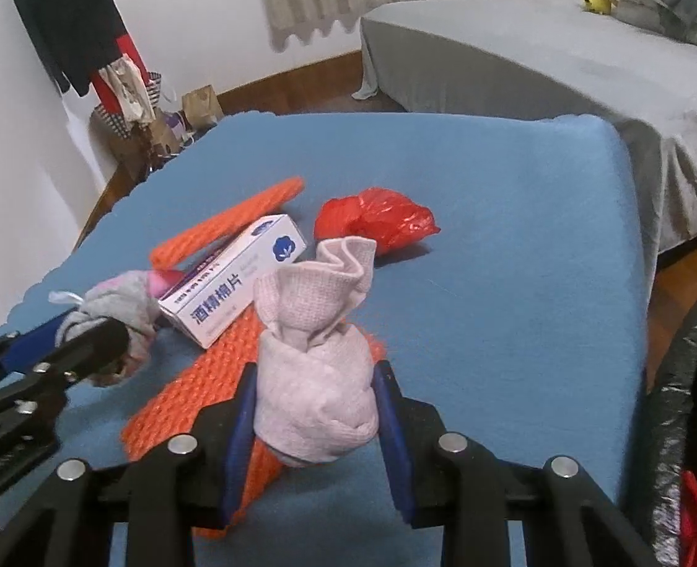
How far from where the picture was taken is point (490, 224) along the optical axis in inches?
10.62

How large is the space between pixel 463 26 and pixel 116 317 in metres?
1.321

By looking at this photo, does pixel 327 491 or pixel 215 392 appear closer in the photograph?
pixel 327 491

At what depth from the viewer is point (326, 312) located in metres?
0.109

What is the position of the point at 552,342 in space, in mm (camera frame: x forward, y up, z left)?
(193, -34, -117)

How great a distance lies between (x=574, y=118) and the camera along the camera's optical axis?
1.235ft

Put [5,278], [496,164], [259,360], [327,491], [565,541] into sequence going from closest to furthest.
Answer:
[565,541] < [259,360] < [327,491] < [496,164] < [5,278]

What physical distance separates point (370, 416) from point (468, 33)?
1.241 m

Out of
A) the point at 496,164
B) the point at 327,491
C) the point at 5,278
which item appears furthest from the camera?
the point at 5,278

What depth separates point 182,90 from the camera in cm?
207.2

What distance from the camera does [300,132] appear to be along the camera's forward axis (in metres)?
0.461

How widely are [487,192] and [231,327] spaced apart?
22.6 cm

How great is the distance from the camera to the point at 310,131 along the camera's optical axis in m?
0.455

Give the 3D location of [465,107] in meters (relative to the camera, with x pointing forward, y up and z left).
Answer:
(1.091, 0.560, -0.386)

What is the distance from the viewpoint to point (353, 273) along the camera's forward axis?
0.360 ft

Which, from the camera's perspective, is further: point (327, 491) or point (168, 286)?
point (168, 286)

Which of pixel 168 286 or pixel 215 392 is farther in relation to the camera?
pixel 168 286

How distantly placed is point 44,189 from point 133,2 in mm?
1465

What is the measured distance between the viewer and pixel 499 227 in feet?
0.870

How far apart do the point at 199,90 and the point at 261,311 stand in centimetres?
246.2

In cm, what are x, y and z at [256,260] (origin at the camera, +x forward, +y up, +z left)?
(24.3, 1.5, 6.0)

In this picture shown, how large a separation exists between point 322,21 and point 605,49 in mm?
1881

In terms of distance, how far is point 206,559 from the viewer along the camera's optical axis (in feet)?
0.477
